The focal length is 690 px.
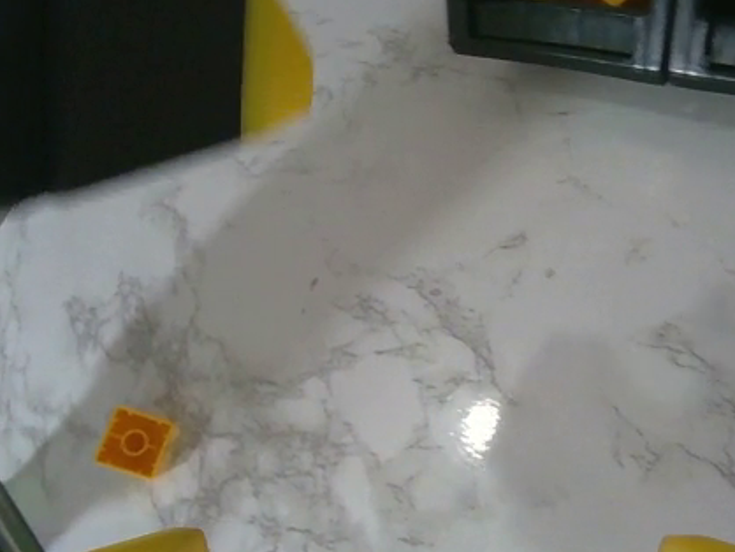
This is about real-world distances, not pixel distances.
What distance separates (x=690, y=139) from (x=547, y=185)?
65 mm

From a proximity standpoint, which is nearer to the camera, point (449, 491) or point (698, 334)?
point (698, 334)

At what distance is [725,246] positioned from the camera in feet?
0.859

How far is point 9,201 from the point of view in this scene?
0.126 metres

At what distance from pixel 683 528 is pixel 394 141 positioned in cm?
25.0

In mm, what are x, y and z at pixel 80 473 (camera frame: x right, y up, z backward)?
(-170, -118, -421)

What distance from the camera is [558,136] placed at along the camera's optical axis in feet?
1.086

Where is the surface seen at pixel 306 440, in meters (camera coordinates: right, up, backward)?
(-0.029, -0.080, -0.337)

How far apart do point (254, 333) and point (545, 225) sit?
6.78 inches

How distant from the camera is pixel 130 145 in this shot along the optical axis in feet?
0.427

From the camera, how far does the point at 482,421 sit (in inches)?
11.36

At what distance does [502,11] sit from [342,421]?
0.209m

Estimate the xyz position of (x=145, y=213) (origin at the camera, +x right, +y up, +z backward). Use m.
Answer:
(-0.155, 0.043, -0.504)

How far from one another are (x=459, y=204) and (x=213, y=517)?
0.199 metres

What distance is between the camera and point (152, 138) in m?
0.132

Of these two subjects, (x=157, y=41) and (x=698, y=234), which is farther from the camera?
(x=698, y=234)

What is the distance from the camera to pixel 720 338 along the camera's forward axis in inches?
9.76

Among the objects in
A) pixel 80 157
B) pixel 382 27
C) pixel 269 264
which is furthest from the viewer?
pixel 382 27

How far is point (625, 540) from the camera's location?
0.237 m

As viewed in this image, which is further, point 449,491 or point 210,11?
point 449,491

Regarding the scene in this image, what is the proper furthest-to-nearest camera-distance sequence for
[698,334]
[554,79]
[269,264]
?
[269,264]
[554,79]
[698,334]

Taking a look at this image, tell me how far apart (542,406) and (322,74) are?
0.908ft

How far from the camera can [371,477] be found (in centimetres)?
30.7
